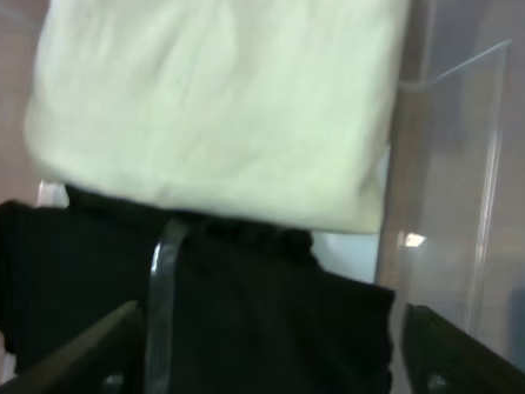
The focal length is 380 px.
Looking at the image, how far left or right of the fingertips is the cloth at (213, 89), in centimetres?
3.5 left
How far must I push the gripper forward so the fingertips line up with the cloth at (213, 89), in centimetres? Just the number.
11.7
